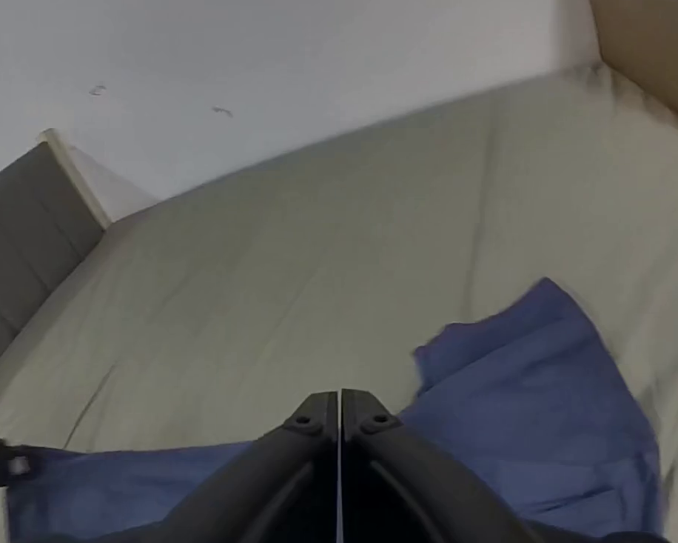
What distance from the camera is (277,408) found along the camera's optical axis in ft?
1.329

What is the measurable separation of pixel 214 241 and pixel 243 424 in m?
0.451

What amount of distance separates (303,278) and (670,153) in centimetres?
53.7

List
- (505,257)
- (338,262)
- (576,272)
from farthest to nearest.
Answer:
(338,262) → (505,257) → (576,272)

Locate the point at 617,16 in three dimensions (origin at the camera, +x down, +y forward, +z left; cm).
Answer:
(-47.6, 59.4, -54.9)

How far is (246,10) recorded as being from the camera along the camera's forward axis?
822 millimetres

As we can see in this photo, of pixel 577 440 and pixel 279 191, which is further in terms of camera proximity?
pixel 279 191

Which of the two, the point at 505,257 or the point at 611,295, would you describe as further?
the point at 505,257

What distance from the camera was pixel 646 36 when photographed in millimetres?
514

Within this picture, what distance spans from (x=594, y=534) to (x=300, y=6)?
99.7 cm

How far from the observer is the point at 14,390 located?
0.655 meters

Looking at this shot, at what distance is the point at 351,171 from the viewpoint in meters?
0.779

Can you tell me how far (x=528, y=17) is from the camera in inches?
29.45

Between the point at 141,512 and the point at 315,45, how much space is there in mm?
925

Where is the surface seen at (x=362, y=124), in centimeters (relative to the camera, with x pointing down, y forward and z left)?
(-35.4, 97.4, -5.7)

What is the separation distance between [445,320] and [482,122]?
489mm

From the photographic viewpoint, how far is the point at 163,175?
114.4cm

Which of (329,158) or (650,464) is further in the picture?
(329,158)

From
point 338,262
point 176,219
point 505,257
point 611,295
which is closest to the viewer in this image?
point 611,295

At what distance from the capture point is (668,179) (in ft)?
1.332

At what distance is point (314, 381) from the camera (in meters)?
0.415

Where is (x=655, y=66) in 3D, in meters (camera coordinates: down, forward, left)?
(-0.333, 0.526, -0.548)

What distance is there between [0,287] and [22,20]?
0.780m
